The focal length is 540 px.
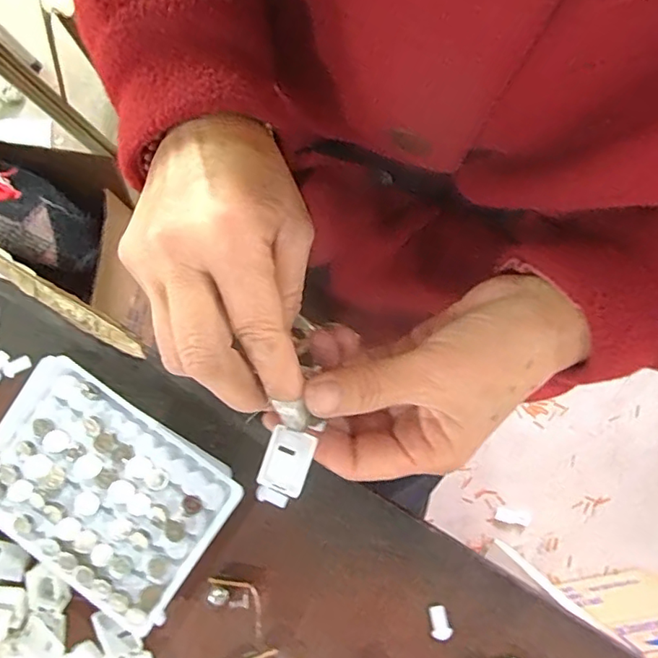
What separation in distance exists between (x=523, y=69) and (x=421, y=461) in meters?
0.158

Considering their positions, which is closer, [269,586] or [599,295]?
[599,295]

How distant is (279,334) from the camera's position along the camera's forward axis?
8.16 inches

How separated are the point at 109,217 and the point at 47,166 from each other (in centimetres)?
16.0

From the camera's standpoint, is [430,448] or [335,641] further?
[335,641]

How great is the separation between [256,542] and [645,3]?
0.292m

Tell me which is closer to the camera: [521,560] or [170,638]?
[170,638]

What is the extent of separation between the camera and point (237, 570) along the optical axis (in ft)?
0.984

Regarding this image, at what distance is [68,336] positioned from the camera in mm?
316

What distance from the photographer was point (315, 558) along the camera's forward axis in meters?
0.303

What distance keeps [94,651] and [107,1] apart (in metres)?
0.323

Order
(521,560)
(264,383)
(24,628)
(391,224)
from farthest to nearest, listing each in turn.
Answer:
1. (521,560)
2. (391,224)
3. (24,628)
4. (264,383)

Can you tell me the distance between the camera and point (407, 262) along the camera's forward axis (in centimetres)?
37.1

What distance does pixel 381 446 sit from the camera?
24.3cm

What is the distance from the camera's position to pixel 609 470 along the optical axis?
3.273 feet

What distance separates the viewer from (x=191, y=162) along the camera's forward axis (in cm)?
21.1

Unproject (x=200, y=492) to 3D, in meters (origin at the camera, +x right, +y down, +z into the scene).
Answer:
(-0.070, 0.090, 0.289)

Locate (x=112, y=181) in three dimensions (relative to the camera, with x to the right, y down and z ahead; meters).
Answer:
(-0.351, -0.238, 0.860)

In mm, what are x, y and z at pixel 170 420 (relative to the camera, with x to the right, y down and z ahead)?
(-93, 53, 309)

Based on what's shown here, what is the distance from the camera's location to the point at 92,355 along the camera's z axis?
314mm

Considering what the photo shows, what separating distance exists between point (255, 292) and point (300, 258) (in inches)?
1.47

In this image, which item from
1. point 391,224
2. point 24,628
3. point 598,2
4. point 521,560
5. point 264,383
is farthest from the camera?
point 521,560

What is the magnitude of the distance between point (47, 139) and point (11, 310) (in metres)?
0.999
